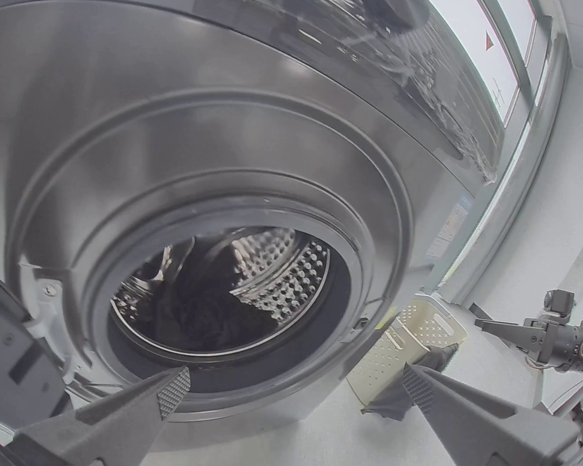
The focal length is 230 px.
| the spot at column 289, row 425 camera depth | 52.4 centimeters |
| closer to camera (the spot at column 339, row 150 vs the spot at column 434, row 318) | The spot at column 339, row 150 |
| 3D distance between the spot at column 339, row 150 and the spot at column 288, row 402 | 46.3 centimeters |
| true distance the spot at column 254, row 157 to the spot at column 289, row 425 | 71.5 centimeters |
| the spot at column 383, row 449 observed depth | 50.9 centimeters |
